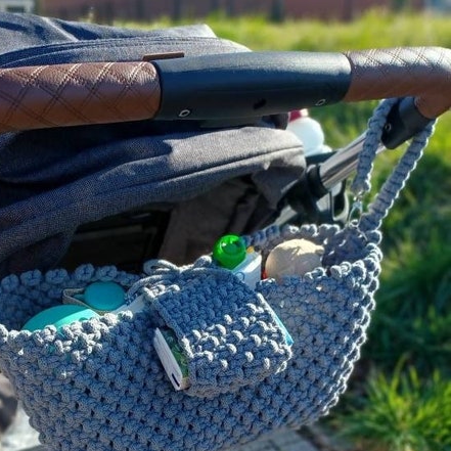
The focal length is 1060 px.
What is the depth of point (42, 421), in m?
0.918
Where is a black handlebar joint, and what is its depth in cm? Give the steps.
Pixel: (250, 84)
Endpoints: (162, 92), (350, 76)
Apparent size = √((350 − 162)² + (92 − 76)²) = 189 px
Real size ≈ 15.2 cm
Distance from the camera = focal length × real size ÷ apparent size = 1060 × 15.2 ÷ 189 = 85.2 cm
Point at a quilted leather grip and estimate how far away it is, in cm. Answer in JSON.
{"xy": [17, 107], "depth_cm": 80.8}
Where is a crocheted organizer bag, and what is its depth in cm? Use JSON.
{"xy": [206, 317], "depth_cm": 91.6}
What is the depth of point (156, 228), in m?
1.147
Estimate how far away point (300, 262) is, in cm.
100.4
